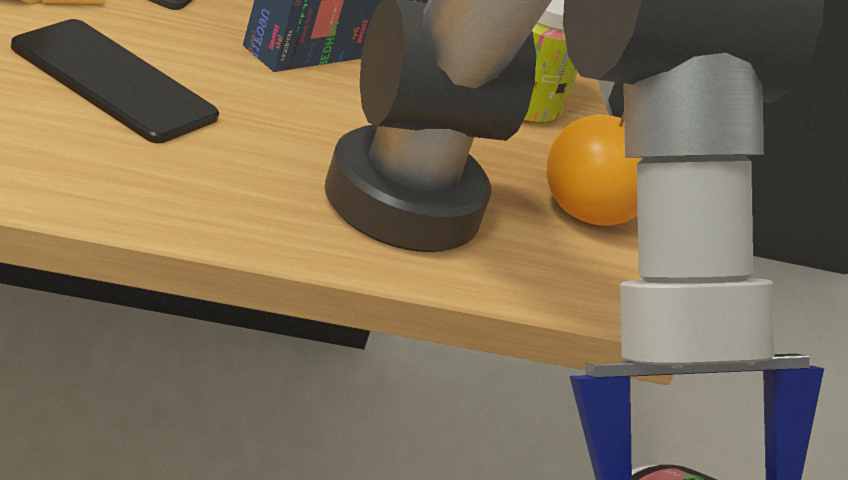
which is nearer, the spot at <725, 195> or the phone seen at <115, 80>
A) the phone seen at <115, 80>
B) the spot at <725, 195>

B

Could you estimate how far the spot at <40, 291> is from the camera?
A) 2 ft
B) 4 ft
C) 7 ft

C

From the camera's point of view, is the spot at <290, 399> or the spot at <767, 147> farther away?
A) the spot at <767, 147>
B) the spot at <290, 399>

A

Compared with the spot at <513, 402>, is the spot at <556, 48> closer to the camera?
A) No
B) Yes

B

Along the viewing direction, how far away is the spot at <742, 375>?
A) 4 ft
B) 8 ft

B

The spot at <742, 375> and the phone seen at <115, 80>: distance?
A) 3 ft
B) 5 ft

B

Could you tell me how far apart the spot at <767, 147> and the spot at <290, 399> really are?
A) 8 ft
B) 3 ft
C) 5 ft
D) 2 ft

B

